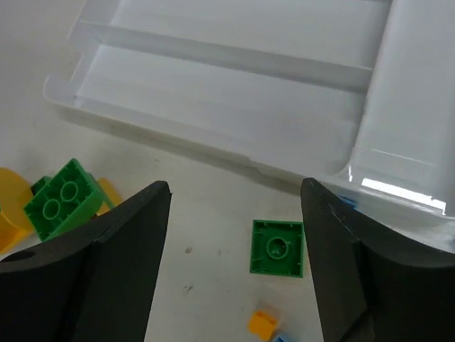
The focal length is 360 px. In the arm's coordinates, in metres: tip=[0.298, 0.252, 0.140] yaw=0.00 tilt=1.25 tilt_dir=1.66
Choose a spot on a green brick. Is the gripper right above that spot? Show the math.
Green brick: at (276, 239)
Spot straight below the gripper: (272, 216)
Offset right in the image ~ 0.002 m
Offset up in the image ~ -0.014 m
Image right, in the arm's axes = (cos(yaw), sin(yaw)) = (cos(0.00), sin(0.00)) = (1.000, 0.000)
Image up, in the arm's axes = (-sin(yaw), cos(yaw)) = (0.000, 1.000)
Move = offset right * image right + offset up * image up = 0.002 * (1.000, 0.000) + (-0.014) * (0.000, 1.000) = (0.002, -0.014) m
Target = tip + move = (0.298, 0.252) + (0.002, -0.014) = (0.300, 0.238) m
Distance to move = sqrt(0.002**2 + (-0.014)**2) = 0.014 m
Lined up (within 0.02 m)? 0.014 < 0.02, so yes
